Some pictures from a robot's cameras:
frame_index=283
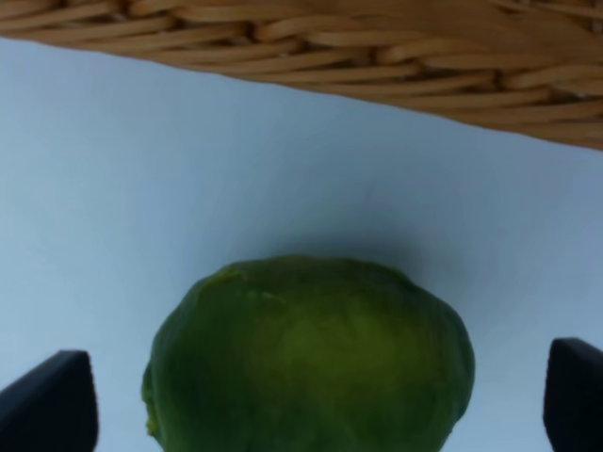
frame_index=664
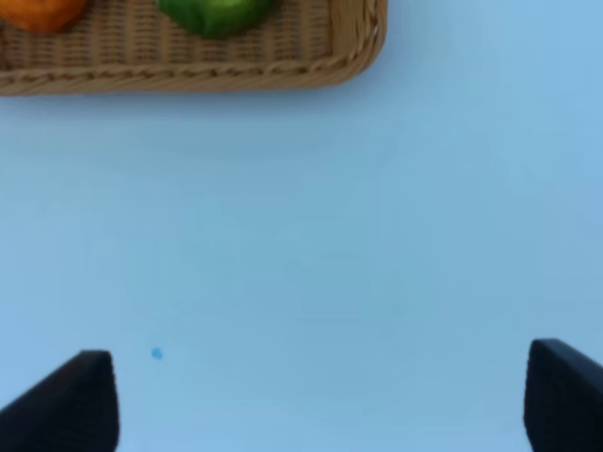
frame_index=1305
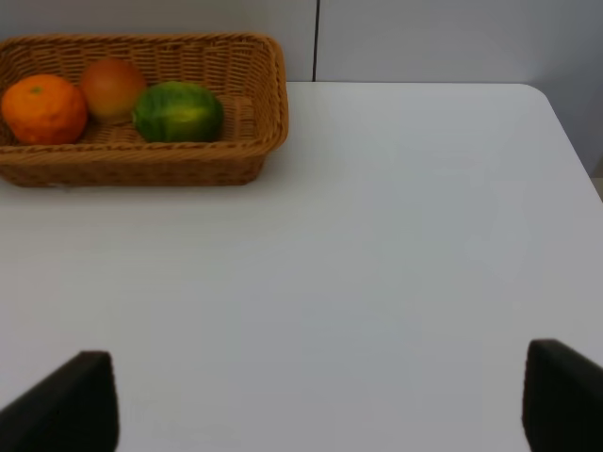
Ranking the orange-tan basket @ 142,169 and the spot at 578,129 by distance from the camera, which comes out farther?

spot at 578,129

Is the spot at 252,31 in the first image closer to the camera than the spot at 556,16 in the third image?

yep

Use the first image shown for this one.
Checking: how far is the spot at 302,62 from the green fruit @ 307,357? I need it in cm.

6.7

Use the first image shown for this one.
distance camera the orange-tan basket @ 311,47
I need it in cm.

12.3

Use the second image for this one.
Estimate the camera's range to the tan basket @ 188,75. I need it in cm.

34.2

